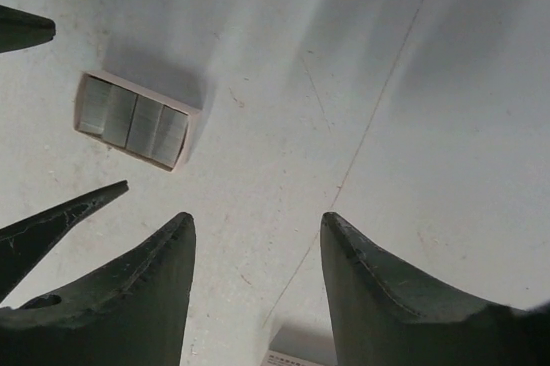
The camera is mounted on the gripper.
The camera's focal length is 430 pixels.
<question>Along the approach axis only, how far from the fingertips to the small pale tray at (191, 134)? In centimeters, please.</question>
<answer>5.5cm</answer>
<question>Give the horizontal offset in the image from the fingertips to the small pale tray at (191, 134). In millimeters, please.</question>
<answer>left by 29mm</answer>
